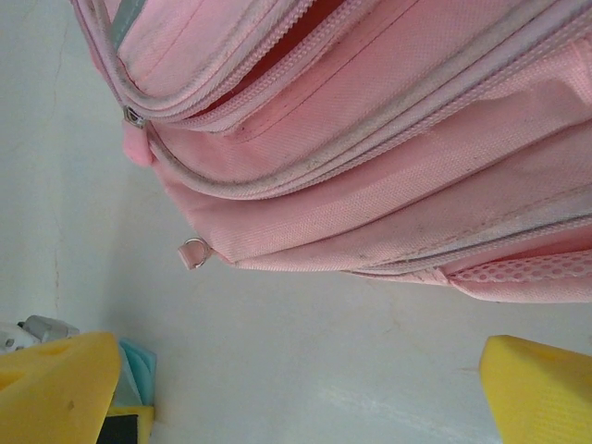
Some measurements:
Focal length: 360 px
(1) Would a sideways shift to the camera's left take the gripper toward or away from the silver zip slider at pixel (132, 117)?
Solution: toward
(2) Suppose the silver zip slider moved straight down the image without any sideways drift. Would it end up in the left half of the frame?
Solution: yes
